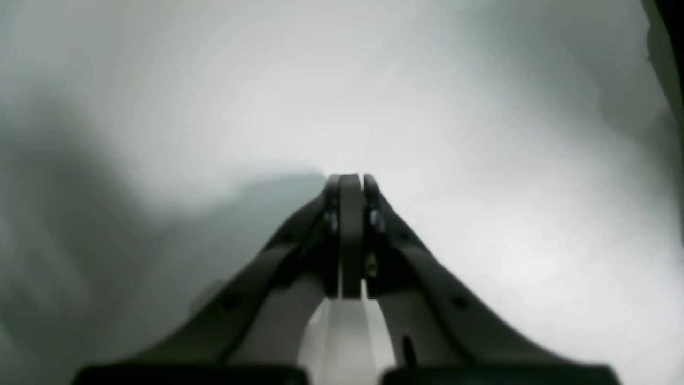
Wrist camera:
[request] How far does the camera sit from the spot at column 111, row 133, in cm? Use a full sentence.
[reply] The spot at column 111, row 133 lies at roughly 15.2 cm from the camera.
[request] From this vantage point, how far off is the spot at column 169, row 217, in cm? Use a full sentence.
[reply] The spot at column 169, row 217 lies at roughly 14.9 cm from the camera.
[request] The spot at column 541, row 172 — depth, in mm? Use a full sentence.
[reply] The z-distance from the camera to the spot at column 541, row 172 is 139 mm.
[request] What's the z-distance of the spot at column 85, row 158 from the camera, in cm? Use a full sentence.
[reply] In camera coordinates, the spot at column 85, row 158 has a depth of 15.3 cm.
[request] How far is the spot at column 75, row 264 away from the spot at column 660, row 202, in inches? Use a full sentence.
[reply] The distance of the spot at column 75, row 264 from the spot at column 660, row 202 is about 11.7 in.
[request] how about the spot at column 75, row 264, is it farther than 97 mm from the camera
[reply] yes
